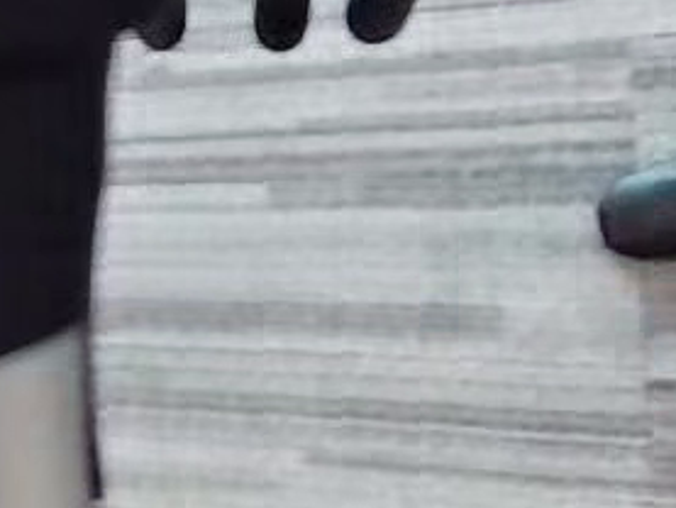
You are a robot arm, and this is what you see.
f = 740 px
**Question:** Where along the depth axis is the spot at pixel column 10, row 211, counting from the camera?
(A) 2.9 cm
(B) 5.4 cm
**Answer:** (B) 5.4 cm

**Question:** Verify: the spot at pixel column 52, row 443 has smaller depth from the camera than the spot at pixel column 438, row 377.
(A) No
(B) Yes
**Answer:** (B) Yes

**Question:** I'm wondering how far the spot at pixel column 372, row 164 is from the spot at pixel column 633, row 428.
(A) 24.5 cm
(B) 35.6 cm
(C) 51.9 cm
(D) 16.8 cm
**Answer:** (A) 24.5 cm

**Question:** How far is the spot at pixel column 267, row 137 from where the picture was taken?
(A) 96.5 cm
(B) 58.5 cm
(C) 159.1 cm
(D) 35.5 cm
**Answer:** (B) 58.5 cm

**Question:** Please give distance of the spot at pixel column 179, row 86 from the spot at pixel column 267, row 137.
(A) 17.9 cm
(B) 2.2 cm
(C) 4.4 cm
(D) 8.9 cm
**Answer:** (D) 8.9 cm

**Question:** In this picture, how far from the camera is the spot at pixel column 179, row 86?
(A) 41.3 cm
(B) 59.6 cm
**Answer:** (B) 59.6 cm

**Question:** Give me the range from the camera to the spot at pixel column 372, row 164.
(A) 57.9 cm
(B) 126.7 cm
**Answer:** (A) 57.9 cm

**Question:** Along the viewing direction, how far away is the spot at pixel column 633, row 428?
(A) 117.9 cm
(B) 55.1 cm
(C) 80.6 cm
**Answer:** (B) 55.1 cm

